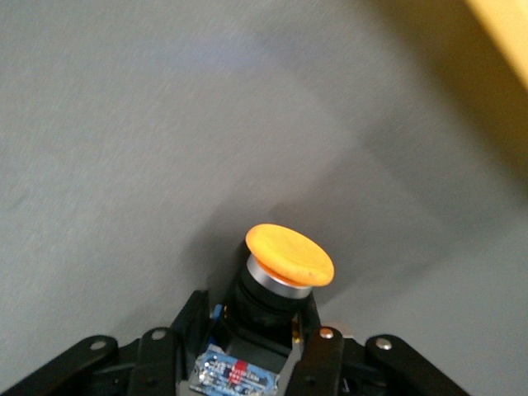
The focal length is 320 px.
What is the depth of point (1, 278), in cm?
14.5
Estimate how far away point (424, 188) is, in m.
0.157
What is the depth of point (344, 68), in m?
0.138
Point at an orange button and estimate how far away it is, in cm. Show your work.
Position in the image: (290, 256)
Opposite edges: (247, 234), (332, 277)
Apparent size = √((332 − 247)² + (277 − 234)²) = 95 px
Actual size ≈ 3.9 cm
Depth = focal length × actual size ÷ apparent size = 320 × 3.9 ÷ 95 = 13.1 cm
